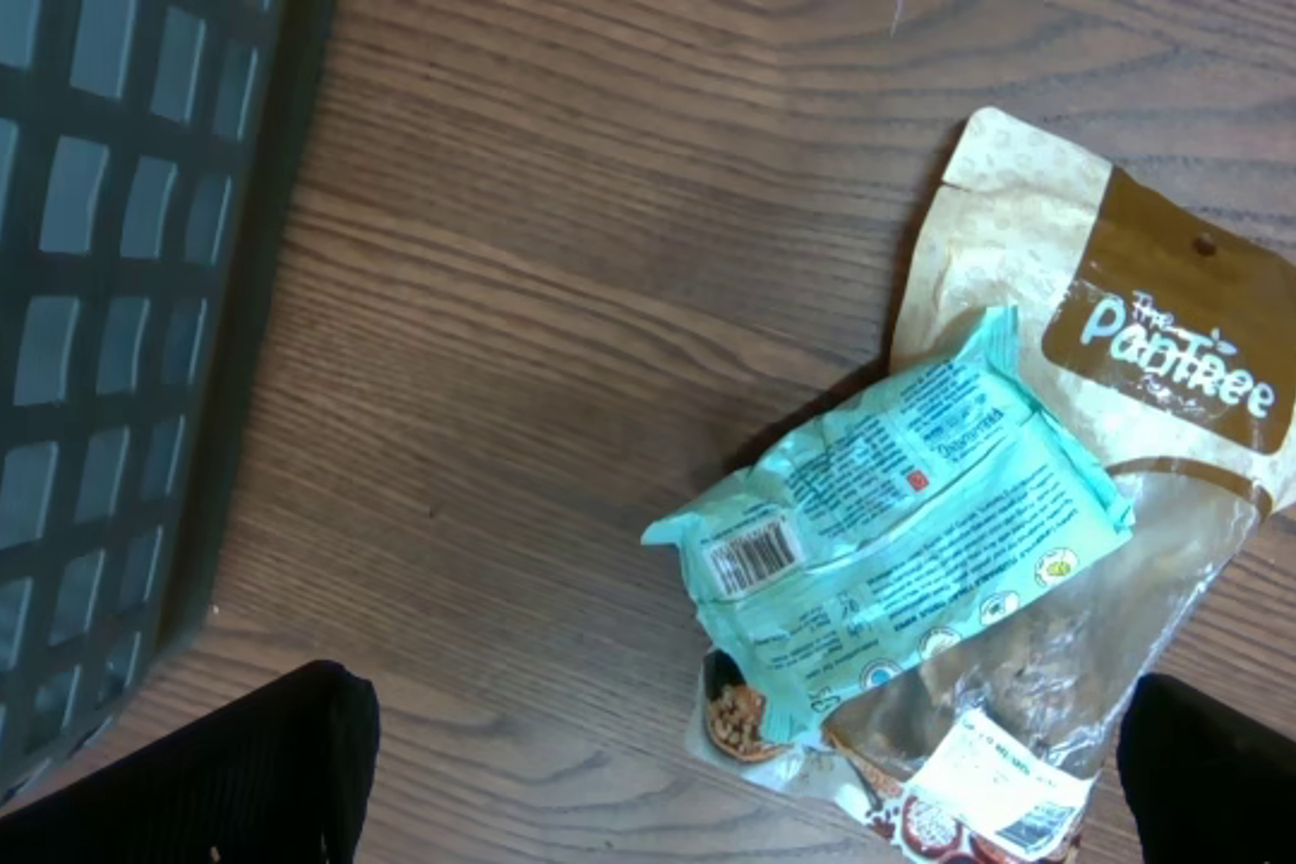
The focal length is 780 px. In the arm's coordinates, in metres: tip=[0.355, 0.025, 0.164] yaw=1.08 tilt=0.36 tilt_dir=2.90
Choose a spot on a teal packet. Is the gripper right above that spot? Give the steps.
Teal packet: at (920, 512)
Spot straight below the gripper: (778, 502)
Error right in the picture ≈ 0.040 m
Error up in the picture ≈ 0.000 m
Picture right, in the arm's axes = (cos(yaw), sin(yaw)) = (cos(1.08), sin(1.08)) = (0.471, 0.882)
Picture up, in the arm's axes = (-sin(yaw), cos(yaw)) = (-0.882, 0.471)
Move = error right · picture right + error up · picture up = 0.040 · (0.471, 0.882) + 0.000 · (-0.882, 0.471) = (0.019, 0.035) m
Goal = tip + move = (0.355, 0.025) + (0.019, 0.035) = (0.374, 0.060) m
Distance to move = √(0.019² + 0.035²) = 0.040 m
Lined up (within 0.02 m)? 0.040 ≥ 0.02, so no
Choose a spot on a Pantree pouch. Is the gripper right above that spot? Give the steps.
Pantree pouch: at (1203, 363)
Spot straight below the gripper: (778, 502)
Error right in the picture ≈ 0.115 m
Error up in the picture ≈ 0.042 m
Picture right, in the arm's axes = (cos(yaw), sin(yaw)) = (cos(1.08), sin(1.08)) = (0.471, 0.882)
Picture up, in the arm's axes = (-sin(yaw), cos(yaw)) = (-0.882, 0.471)
Move = error right · picture right + error up · picture up = 0.115 · (0.471, 0.882) + 0.042 · (-0.882, 0.471) = (0.017, 0.121) m
Goal = tip + move = (0.355, 0.025) + (0.017, 0.121) = (0.372, 0.146) m
Distance to move = √(0.017² + 0.121²) = 0.122 m
Lined up (within 0.02 m)? 0.122 ≥ 0.02, so no
